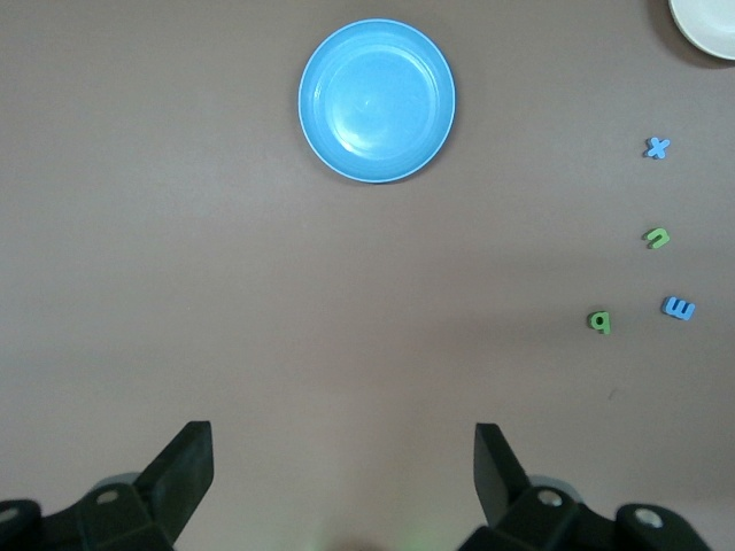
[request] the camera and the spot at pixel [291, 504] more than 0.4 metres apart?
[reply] yes
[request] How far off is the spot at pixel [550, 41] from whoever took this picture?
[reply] roughly 0.565 metres
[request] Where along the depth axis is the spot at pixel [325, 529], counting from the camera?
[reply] roughly 0.687 metres
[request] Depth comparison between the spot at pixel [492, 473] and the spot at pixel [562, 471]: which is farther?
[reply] the spot at pixel [562, 471]
